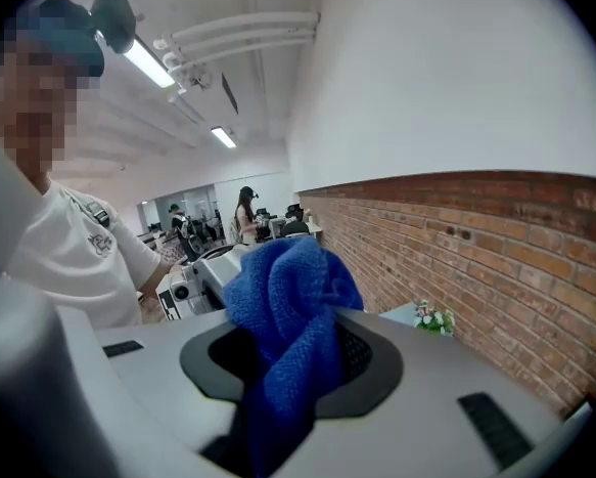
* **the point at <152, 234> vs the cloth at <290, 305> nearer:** The cloth at <290, 305>.
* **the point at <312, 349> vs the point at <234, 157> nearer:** The point at <312, 349>.
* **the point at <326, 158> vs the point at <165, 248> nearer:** The point at <326, 158>.
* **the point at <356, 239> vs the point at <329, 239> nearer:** The point at <356, 239>.
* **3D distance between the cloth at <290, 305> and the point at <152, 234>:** 15 ft.
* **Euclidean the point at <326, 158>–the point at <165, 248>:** 12 ft.
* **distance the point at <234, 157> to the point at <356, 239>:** 15 ft.
